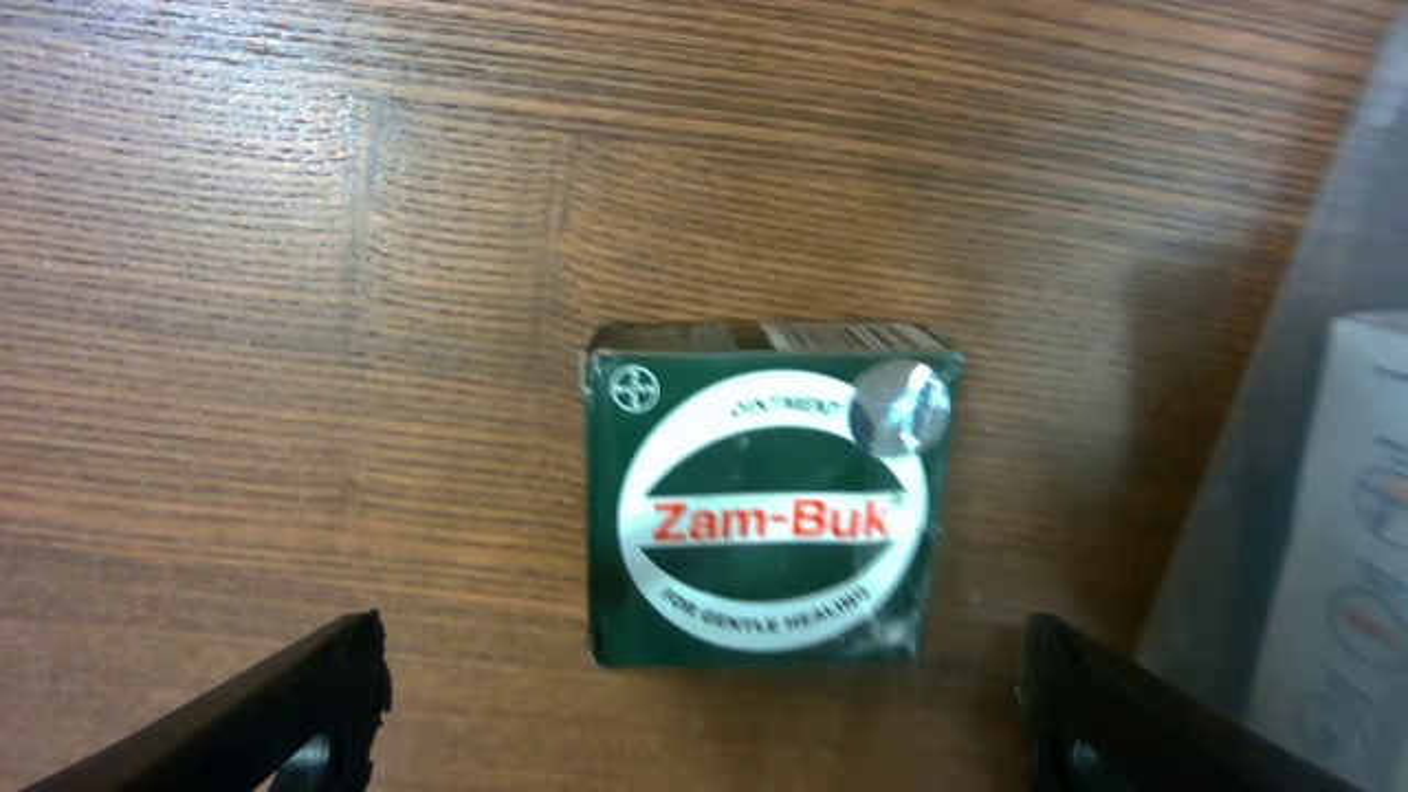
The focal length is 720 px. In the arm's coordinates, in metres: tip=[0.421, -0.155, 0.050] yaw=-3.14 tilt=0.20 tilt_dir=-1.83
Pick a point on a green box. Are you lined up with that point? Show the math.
Green box: pixel (771, 425)
Going straight down, the gripper lands at: (689, 539)
Gap right in the picture: about 0.014 m
Gap up in the picture: about 0.021 m
Picture right, in the arm's axes = (cos(yaw), sin(yaw)) = (cos(-3.14), sin(-3.14)) = (-1.000, -0.002)
Picture up, in the arm's axes = (-sin(yaw), cos(yaw)) = (0.002, -1.000)
Move = gap right * picture right + gap up * picture up = 0.014 * (-1.000, -0.002) + 0.021 * (0.002, -1.000) = (-0.014, -0.021) m
Target = tip + move = (0.421, -0.155) + (-0.014, -0.021) = (0.407, -0.176) m
Length of the move = sqrt((-0.014)^2 + (-0.021)^2) = 0.025 m
Lined up (within 0.02 m)? 0.025 >= 0.02, so no
